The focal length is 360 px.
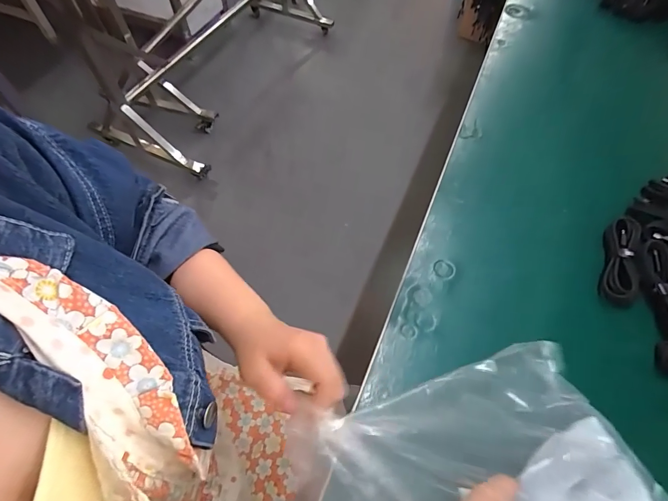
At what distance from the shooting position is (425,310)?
392 mm

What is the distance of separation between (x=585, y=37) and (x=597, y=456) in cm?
79.9

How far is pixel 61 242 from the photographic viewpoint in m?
0.21

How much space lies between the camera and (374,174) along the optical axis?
1.82 meters

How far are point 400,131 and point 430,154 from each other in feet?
0.59

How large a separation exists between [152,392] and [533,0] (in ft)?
3.25

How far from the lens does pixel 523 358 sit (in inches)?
13.43

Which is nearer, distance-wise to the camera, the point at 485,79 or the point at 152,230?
the point at 152,230

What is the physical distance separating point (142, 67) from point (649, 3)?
1489 millimetres

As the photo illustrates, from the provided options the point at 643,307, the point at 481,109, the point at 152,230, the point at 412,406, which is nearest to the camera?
the point at 412,406

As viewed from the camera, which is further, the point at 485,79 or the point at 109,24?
the point at 109,24

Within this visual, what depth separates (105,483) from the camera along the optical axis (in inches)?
7.28

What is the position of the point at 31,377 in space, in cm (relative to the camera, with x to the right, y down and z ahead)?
(-14.5, 6.1, 17.2)

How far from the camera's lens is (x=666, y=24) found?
70.1 centimetres

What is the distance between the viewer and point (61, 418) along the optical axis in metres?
0.18

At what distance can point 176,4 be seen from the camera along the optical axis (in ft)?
5.08

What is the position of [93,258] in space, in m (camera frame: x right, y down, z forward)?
(-0.153, 0.005, 0.229)

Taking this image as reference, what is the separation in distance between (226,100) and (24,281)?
1943 mm

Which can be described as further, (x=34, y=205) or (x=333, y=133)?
(x=333, y=133)

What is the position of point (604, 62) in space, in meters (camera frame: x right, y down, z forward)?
(0.530, -0.368, 0.703)

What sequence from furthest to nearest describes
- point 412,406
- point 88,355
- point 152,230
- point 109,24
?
1. point 109,24
2. point 152,230
3. point 412,406
4. point 88,355

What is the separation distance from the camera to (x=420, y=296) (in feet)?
1.32

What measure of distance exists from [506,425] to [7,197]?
392 mm
